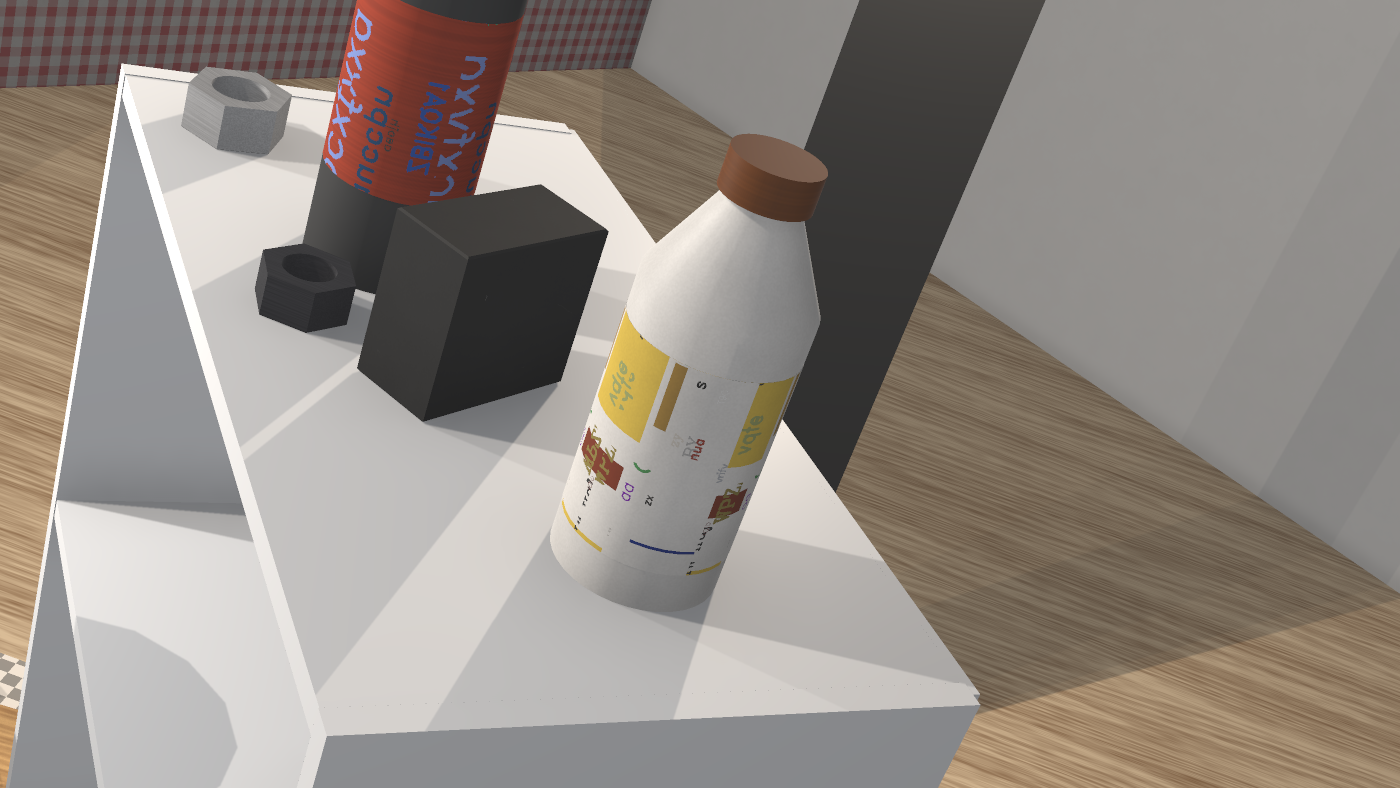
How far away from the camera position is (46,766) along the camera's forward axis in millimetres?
971

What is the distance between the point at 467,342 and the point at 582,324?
110mm

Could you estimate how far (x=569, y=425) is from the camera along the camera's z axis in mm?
629

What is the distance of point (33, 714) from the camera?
0.95m

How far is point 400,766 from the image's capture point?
47.4 cm

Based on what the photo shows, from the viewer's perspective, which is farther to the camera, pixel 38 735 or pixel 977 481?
pixel 977 481

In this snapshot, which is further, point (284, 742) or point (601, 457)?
point (284, 742)

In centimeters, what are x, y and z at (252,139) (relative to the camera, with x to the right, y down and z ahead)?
(-19.0, -10.8, 73.3)

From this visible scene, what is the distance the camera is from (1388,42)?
10.751ft

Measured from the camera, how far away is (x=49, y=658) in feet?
3.05

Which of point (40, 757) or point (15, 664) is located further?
point (15, 664)

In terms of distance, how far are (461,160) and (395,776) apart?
260 mm

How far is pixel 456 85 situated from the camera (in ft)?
2.06

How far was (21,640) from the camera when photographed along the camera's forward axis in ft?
7.04

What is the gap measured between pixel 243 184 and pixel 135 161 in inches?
4.21

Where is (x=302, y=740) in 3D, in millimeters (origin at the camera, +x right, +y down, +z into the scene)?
(-181, 158, 786)

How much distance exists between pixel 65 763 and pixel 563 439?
1.669ft
